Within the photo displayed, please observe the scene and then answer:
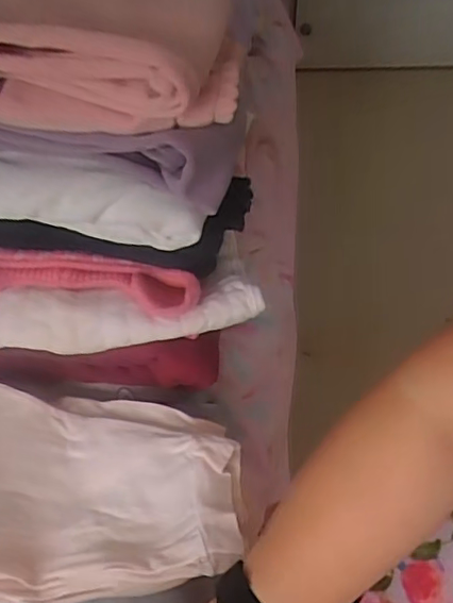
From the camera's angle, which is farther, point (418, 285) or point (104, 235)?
point (418, 285)

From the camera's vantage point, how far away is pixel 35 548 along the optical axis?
428mm

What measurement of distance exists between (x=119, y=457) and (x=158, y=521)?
0.198 ft

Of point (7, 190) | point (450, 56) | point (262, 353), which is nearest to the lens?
point (7, 190)

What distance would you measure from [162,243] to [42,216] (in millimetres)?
88

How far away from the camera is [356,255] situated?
1.811 m

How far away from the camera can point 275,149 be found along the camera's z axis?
941 mm

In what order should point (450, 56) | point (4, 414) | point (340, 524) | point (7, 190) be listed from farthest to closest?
point (450, 56) > point (4, 414) > point (7, 190) > point (340, 524)

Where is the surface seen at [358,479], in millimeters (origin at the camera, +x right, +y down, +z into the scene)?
(70, 95, 321)

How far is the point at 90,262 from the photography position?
0.481 m

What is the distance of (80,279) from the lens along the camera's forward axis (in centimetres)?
48.1

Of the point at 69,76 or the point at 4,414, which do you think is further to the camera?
the point at 4,414

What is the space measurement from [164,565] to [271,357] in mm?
328

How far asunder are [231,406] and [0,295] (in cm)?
23.0

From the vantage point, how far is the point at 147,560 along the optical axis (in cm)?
40.8

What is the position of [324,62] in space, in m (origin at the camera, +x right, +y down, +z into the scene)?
(0.352, -0.858, 2.265)

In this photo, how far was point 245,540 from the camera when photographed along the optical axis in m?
0.417

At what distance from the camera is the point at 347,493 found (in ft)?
1.062

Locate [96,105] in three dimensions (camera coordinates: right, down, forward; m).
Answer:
(-0.081, -0.121, 0.384)

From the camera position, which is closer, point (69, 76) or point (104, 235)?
point (69, 76)

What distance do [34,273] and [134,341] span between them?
3.77 inches

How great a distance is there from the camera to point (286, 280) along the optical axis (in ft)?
2.612

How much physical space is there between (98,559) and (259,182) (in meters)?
0.543
